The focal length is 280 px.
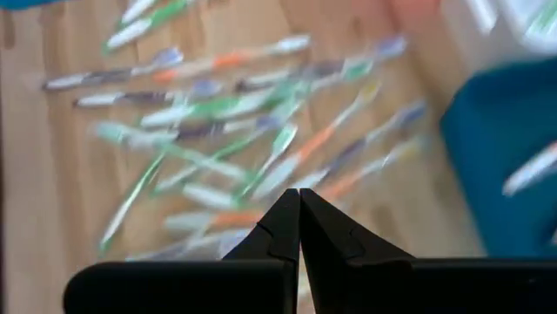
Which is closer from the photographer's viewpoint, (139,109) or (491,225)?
(491,225)

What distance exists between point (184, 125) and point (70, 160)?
14.1 cm

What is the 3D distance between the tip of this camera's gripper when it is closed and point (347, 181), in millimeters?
179

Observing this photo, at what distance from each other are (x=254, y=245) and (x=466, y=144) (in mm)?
267

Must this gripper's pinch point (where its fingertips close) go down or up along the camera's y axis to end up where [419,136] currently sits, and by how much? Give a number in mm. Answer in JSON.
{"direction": "up", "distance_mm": 39}

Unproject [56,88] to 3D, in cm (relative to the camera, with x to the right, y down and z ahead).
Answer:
(-27.1, -8.4, 34.4)

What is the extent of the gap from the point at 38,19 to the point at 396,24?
17.93 inches

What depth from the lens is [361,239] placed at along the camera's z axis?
6.7cm

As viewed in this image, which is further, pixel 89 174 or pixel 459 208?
pixel 89 174

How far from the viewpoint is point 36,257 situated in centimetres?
29.8

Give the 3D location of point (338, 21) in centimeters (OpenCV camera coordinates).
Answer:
(7.0, -15.4, 32.1)

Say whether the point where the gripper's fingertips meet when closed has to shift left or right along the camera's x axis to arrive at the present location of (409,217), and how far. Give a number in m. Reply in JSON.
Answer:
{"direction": "right", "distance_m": 0.115}

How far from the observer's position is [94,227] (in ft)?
0.975

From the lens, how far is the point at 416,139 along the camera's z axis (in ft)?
0.919

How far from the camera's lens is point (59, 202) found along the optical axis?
309mm

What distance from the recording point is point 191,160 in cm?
29.8

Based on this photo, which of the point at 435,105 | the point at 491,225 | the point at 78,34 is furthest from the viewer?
the point at 78,34

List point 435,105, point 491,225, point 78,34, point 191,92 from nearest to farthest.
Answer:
point 491,225, point 435,105, point 191,92, point 78,34

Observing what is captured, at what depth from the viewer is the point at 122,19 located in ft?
1.163

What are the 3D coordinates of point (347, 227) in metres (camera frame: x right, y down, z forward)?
(0.018, 0.018, 0.073)

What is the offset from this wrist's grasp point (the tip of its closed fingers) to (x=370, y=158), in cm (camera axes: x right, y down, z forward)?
(8.2, -1.7, 17.2)

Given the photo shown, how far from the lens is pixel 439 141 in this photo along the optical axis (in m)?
0.278

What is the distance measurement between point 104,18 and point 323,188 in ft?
1.143

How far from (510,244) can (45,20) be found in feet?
1.927

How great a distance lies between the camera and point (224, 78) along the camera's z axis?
317mm

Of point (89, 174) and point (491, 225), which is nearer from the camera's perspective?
point (491, 225)

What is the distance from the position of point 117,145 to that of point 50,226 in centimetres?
11.1
